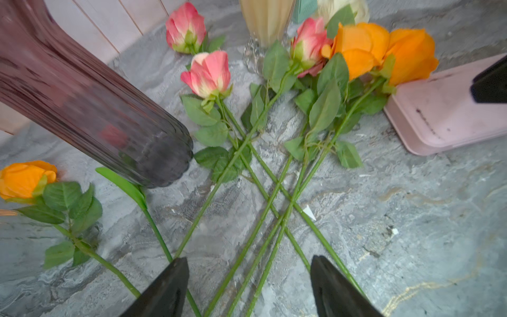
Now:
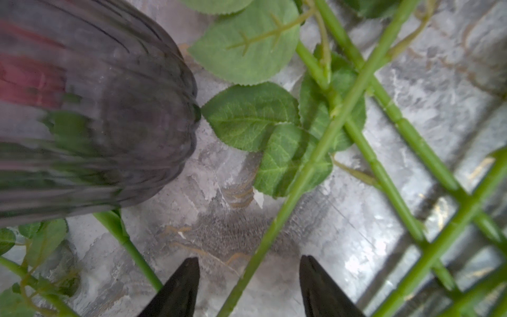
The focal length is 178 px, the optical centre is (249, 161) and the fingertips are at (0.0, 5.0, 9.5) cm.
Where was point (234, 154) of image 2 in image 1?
[204, 172]
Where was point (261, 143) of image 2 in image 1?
[214, 165]
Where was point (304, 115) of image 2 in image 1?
[230, 156]
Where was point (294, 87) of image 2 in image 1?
[229, 149]
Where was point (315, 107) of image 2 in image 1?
[234, 154]
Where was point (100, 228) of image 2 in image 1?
[125, 212]
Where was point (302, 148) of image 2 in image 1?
[227, 166]
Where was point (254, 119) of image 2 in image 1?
[213, 158]
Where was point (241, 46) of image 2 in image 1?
[211, 134]
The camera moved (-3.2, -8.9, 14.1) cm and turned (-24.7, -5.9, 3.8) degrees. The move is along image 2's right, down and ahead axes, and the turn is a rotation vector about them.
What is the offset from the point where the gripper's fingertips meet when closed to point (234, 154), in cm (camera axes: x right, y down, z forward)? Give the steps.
Same point in image 1: (204, 172)
Lens distortion: small
With the camera's turn undone = (204, 172) rotated by (24.7, 5.9, -3.8) degrees = (219, 95)
Parallax in y = 95 − 154 = -59 px
Pixels from centre = 95 − 161 = -66 px
Depth = (focal length × move down − pixels from centre × move ahead) ÷ parallax = (178 × (-8.9) − (-66) × 14.1) ÷ (-59) = (-1584.2 − (-930.6)) ÷ (-59) = -653.6 ÷ (-59) = 11.1 cm
Right of the camera = (x − centre x) × depth ÷ focal length = (234 − 249) × 11.1 ÷ 178 = -0.9 cm
Down from the camera = (y − centre y) × depth ÷ focal length = (154 − 161) × 11.1 ÷ 178 = -0.4 cm
Offset = (right, down, depth) − fingertips = (-0.9, -0.4, 11.1) − (0.0, 5.0, 9.5) = (-0.9, -5.4, 1.6) cm
Between the fingers? no
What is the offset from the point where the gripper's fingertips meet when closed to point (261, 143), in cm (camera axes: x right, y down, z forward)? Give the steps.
Same point in image 1: (214, 165)
Lens distortion: small
With the camera's turn undone = (214, 165) rotated by (24.7, 5.9, -3.8) degrees = (228, 86)
Parallax in y = 86 − 143 = -57 px
Pixels from centre = 86 − 161 = -75 px
Depth = (focal length × move down − pixels from centre × move ahead) ÷ parallax = (178 × (-8.9) − (-75) × 14.1) ÷ (-57) = (-1584.2 − (-1057.5)) ÷ (-57) = -526.7 ÷ (-57) = 9.2 cm
Right of the camera = (x − centre x) × depth ÷ focal length = (261 − 249) × 9.2 ÷ 178 = 0.6 cm
Down from the camera = (y − centre y) × depth ÷ focal length = (143 − 161) × 9.2 ÷ 178 = -0.9 cm
Offset = (right, down, depth) − fingertips = (0.6, -0.9, 9.2) − (0.0, 5.0, 9.5) = (0.6, -5.9, -0.3) cm
Between the fingers? no
